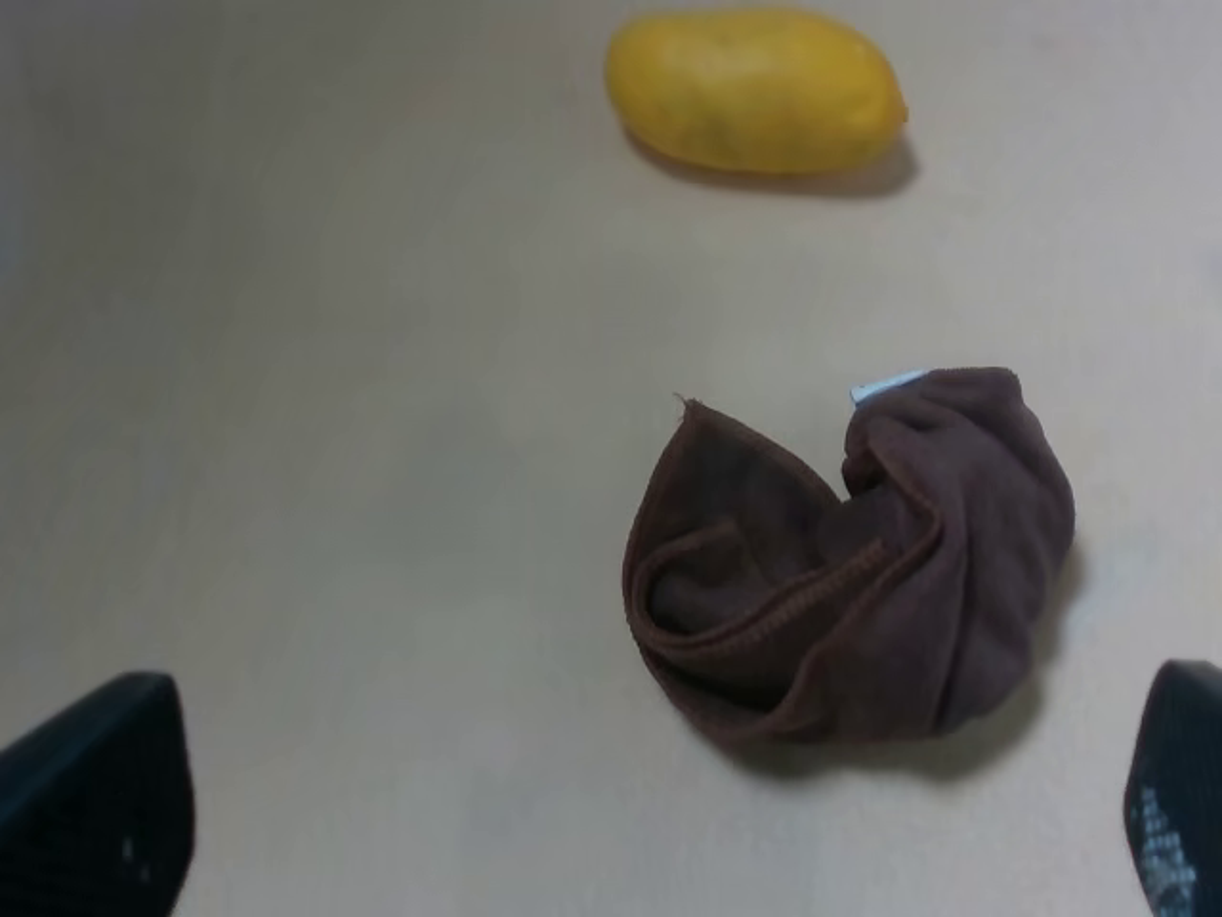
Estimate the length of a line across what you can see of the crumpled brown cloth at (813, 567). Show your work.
Physical span ≈ 13.9 cm
Opposite edges: (624, 590), (1071, 537)
Span in pixels = √((1071 - 624)² + (590 - 537)²) = 450 px
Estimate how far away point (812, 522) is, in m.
0.38
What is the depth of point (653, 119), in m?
0.46
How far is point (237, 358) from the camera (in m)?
0.43
